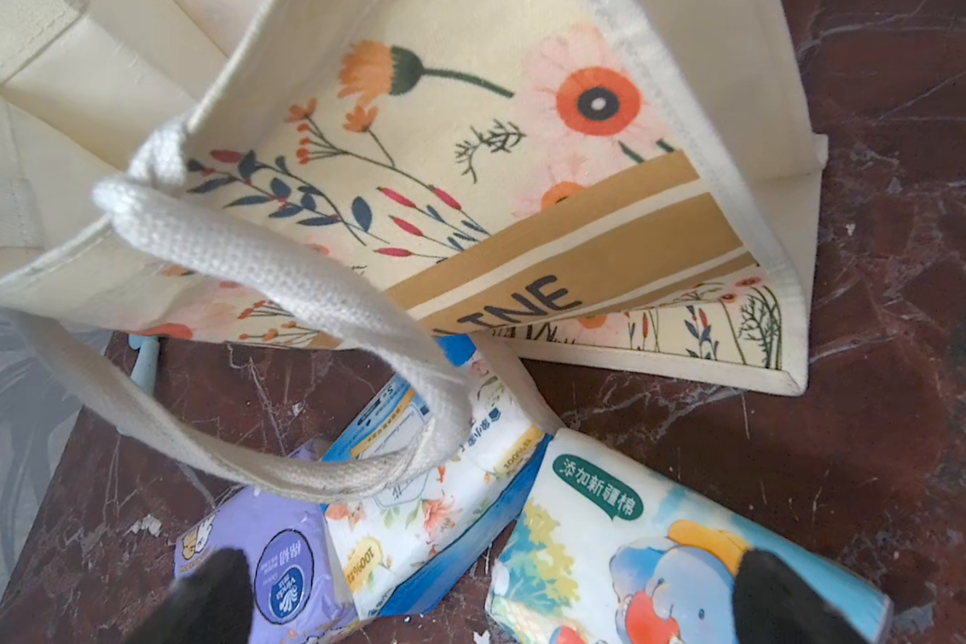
- L/R offset to the purple pack seen at column 264, row 525 from the tips? Report lengths in centimeters.
- 14.0 centimetres left
- How far apart are the jaw tips and the canvas bag seen at column 367, row 73? Report lengths in centimeters.
- 10.5 centimetres
- Camera-to-purple pack seen at column 264, row 525 range? Report lengths in centimeters.
- 35.6 centimetres
